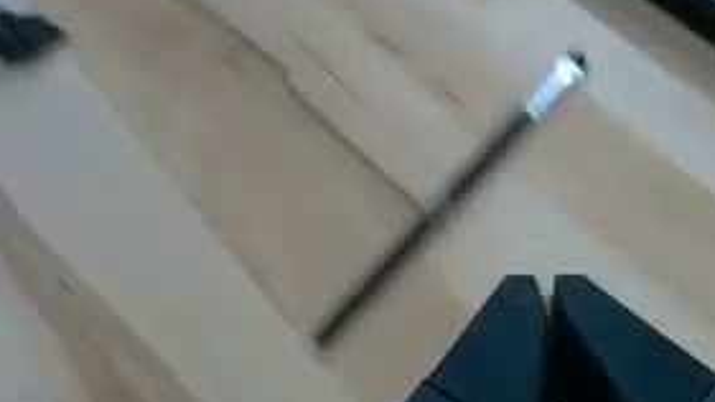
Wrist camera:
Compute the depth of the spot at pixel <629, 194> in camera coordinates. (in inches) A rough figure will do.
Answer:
Close to 10 inches.
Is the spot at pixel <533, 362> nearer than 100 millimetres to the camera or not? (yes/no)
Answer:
Yes
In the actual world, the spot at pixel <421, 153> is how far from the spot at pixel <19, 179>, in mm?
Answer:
Looks like 135 millimetres.
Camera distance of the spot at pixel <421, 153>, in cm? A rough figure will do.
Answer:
Roughly 28 centimetres.
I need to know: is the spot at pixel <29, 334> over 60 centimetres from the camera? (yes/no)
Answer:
No
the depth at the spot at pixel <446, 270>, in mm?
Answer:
The camera is 255 millimetres from the spot at pixel <446, 270>.
